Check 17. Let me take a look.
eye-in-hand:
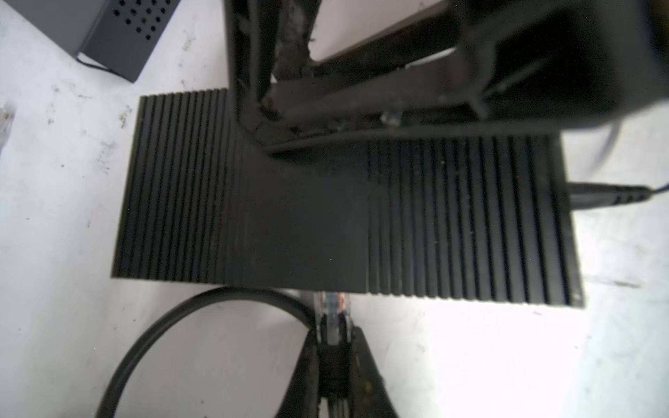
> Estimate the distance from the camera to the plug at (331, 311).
Estimated at 8.2cm.
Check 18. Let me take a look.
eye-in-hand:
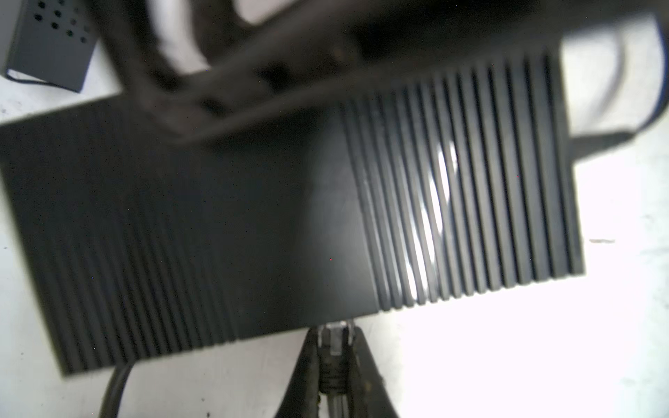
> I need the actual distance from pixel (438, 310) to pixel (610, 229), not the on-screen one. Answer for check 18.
Just about 5.9cm.
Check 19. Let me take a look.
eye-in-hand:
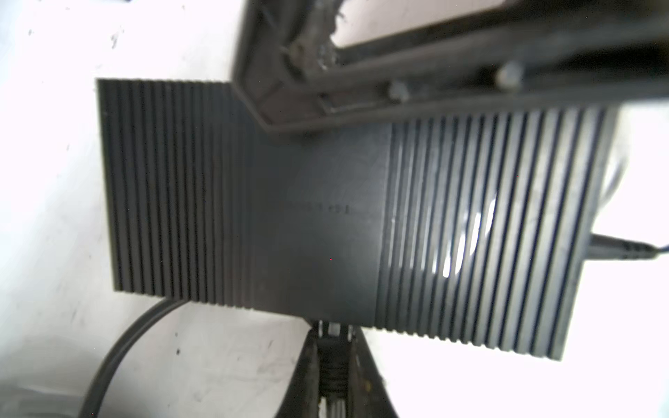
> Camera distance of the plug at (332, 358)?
Roughly 7.9cm.
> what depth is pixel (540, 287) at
Maybe 6.1cm.
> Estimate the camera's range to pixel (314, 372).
Approximately 7.1cm.
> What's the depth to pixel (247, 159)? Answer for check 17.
Around 7.9cm.
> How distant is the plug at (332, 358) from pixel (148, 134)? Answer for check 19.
Roughly 8.9cm.
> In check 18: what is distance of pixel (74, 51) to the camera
I'd say 11.2cm.
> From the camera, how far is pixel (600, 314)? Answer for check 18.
Around 7.7cm.
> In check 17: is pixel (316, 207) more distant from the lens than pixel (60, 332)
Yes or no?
no
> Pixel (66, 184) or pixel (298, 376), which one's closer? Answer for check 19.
Pixel (298, 376) is nearer.
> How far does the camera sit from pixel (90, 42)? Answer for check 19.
Around 12.1cm.
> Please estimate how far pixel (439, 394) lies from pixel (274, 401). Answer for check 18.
My estimate is 6.8cm.
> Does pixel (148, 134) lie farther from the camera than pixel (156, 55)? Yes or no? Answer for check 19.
no
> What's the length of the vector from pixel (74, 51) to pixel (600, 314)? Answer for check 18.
About 23.8cm apart.
